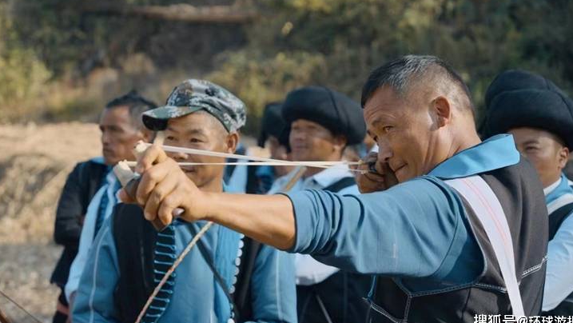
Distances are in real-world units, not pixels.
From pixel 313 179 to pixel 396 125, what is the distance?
2.11 m

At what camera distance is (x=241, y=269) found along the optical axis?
328cm

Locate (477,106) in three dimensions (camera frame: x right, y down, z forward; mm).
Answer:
(2701, -774, 12488)

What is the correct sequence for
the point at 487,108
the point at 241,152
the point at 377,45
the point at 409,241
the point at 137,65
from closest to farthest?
the point at 409,241 < the point at 487,108 < the point at 241,152 < the point at 377,45 < the point at 137,65

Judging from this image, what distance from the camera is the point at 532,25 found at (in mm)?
14570

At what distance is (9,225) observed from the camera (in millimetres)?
11510

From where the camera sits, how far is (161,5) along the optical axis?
2186cm

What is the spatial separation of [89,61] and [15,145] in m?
7.18

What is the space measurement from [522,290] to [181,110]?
1545 mm

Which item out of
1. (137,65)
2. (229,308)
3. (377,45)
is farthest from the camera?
(137,65)

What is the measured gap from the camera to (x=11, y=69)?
728 inches

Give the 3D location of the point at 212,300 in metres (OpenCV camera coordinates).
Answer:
(-0.27, 0.51, 3.22)

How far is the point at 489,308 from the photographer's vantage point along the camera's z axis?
2.30m

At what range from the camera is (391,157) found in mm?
2506

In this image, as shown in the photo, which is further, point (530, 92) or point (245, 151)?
point (245, 151)

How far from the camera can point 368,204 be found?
212cm

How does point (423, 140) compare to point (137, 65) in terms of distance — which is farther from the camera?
point (137, 65)

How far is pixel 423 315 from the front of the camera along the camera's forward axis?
2.32 meters

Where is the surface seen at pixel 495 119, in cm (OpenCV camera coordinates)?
(91, -18, 384)

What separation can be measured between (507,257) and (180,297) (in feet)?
4.41

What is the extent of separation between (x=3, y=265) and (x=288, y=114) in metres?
5.24

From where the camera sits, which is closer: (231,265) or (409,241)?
(409,241)

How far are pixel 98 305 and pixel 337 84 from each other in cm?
1322
